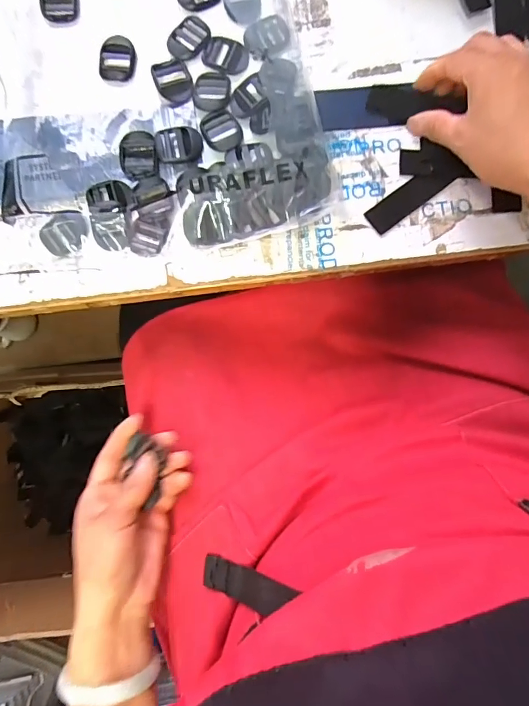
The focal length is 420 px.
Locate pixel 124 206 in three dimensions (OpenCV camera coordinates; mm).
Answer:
(-118, -124, 358)

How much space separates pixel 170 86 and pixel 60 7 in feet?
0.399

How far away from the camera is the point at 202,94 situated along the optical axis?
14.49 inches

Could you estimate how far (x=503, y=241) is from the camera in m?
0.357

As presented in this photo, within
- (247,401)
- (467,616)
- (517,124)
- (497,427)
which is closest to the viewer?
(467,616)

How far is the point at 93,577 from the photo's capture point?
0.301m

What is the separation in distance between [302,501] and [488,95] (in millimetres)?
326

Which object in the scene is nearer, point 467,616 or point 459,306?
point 467,616

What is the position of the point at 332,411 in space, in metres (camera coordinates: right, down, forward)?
(0.066, 0.057, 0.415)

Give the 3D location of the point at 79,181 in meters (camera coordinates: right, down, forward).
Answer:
(-0.162, -0.150, 0.371)

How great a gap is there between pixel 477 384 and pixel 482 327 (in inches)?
2.22

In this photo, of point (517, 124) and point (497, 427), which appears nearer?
point (517, 124)

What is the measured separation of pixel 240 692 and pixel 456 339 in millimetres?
342

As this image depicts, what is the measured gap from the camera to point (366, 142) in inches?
14.50

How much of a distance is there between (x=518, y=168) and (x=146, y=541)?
15.18 inches

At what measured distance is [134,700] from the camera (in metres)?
0.300

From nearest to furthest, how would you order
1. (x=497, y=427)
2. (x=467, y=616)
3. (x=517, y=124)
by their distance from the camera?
(x=467, y=616)
(x=517, y=124)
(x=497, y=427)

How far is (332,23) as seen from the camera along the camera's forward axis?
14.87 inches

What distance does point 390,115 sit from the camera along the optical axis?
1.206 feet

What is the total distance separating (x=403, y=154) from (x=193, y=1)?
0.760 feet

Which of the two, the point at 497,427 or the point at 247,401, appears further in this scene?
the point at 247,401

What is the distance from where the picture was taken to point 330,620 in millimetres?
213

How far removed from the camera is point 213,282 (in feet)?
1.181
